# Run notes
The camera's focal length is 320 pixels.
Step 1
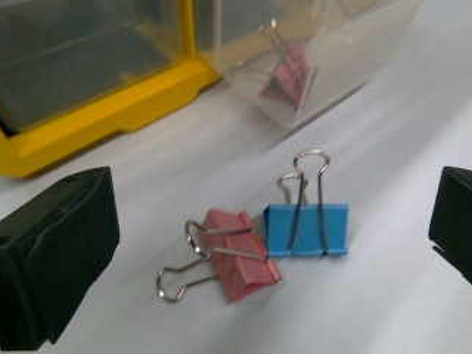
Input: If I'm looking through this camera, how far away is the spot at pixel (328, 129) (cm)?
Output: 22.3
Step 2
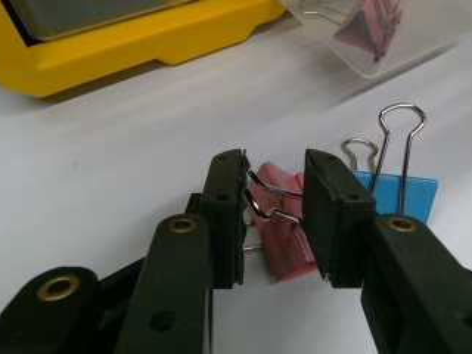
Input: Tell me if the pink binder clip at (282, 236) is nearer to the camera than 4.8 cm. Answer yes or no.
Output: No
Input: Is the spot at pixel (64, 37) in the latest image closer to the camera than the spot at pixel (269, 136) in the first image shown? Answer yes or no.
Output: Yes
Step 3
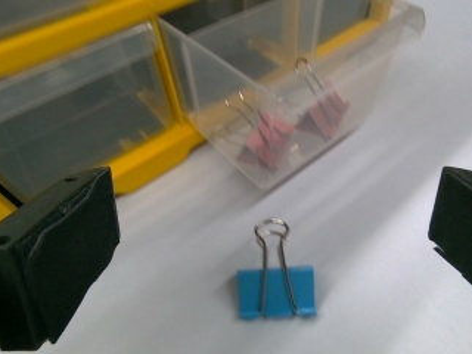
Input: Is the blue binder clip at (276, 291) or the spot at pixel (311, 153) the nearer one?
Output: blue binder clip at (276, 291)
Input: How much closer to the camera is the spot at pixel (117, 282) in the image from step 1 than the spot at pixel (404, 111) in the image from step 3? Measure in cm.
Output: 12.0
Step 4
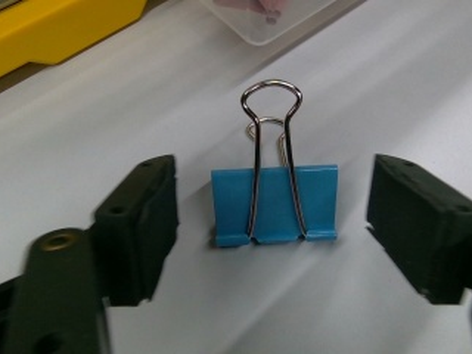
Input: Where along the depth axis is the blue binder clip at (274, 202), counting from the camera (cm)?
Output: 10.8
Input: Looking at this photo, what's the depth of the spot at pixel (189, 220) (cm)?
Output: 12.1
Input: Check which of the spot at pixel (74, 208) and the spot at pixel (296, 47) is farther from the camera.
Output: spot at pixel (296, 47)
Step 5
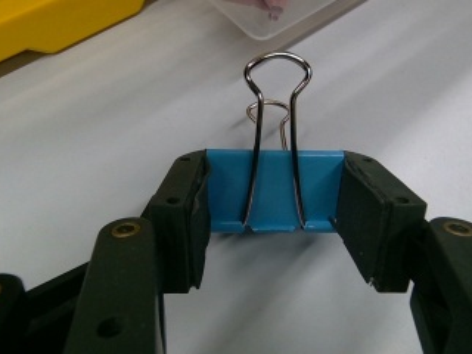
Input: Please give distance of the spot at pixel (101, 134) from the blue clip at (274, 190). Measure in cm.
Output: 8.1
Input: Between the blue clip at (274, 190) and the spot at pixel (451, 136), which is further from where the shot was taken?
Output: spot at pixel (451, 136)
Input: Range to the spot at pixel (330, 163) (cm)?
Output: 9.5
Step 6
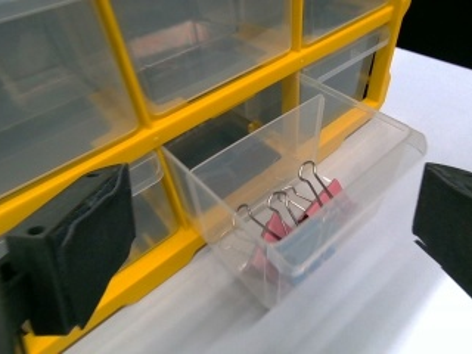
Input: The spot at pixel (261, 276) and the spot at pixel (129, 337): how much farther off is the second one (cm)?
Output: 3.9
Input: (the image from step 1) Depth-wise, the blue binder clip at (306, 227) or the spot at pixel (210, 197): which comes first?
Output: blue binder clip at (306, 227)
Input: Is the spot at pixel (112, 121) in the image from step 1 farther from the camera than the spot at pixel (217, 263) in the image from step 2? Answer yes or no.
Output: Yes
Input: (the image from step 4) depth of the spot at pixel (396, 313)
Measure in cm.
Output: 10.3
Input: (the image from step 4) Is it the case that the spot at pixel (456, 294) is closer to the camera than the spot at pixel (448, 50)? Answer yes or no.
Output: Yes
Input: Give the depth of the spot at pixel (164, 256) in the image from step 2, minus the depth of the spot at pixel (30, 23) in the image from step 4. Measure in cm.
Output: -7.4
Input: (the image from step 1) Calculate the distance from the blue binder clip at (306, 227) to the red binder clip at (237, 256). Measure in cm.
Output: 3.9
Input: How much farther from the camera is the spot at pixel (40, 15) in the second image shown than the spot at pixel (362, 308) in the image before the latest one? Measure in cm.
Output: 3.0
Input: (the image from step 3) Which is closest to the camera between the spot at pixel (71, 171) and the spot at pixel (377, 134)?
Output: spot at pixel (71, 171)
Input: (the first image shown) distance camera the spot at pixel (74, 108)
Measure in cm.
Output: 18.9
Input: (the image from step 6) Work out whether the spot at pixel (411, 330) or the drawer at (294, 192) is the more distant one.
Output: drawer at (294, 192)
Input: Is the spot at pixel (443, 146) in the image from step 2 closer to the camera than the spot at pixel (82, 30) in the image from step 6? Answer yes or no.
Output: No
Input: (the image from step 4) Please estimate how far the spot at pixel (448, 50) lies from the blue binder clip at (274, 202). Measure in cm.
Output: 12.2
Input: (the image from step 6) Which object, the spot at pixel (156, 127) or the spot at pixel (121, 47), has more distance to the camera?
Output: spot at pixel (156, 127)
